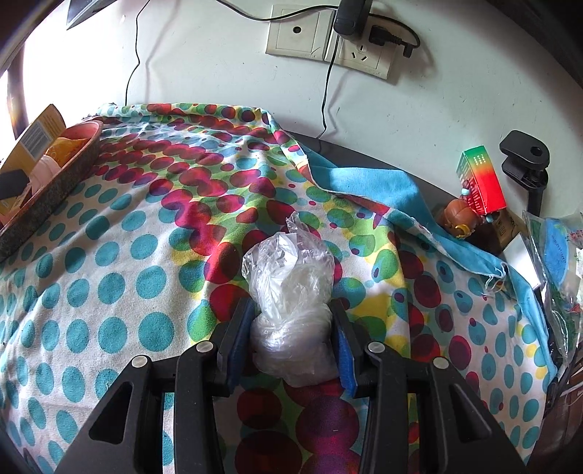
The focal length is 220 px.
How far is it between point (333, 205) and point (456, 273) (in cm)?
18.6

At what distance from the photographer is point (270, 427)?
0.375 ft

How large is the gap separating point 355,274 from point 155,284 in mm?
186

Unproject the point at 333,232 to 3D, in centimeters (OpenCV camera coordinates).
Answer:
(4.8, -1.8, 24.2)

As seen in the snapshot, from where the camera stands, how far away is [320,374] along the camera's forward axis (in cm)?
10.1

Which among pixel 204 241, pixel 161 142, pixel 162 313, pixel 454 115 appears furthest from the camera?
pixel 161 142

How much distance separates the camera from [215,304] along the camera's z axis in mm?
157

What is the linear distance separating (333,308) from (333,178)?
0.212 m

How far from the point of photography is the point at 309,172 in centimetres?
28.7

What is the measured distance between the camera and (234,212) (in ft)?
0.772

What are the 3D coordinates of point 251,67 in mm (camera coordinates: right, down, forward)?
(-63, -297, 276)

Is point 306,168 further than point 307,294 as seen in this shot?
Yes

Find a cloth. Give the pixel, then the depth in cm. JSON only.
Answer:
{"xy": [120, 263], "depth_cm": 18.0}

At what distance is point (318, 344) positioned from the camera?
9.8cm

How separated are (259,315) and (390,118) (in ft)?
1.165

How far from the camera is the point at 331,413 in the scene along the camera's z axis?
0.124m

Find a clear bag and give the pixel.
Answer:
[293, 310]

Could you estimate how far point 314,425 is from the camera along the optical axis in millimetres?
118

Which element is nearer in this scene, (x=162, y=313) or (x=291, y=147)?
(x=162, y=313)
